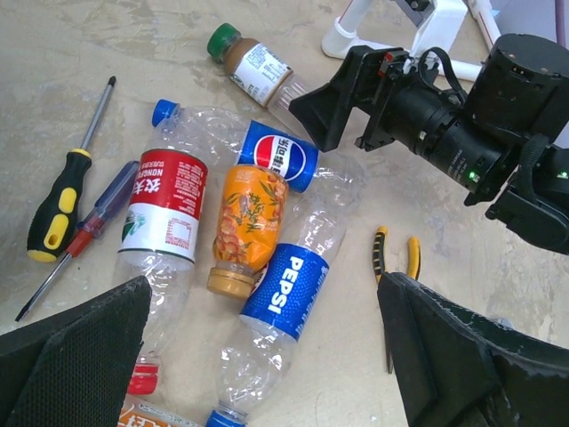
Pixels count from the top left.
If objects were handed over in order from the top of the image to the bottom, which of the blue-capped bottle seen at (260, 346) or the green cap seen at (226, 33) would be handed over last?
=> the blue-capped bottle
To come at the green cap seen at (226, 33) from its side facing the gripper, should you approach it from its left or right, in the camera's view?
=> right
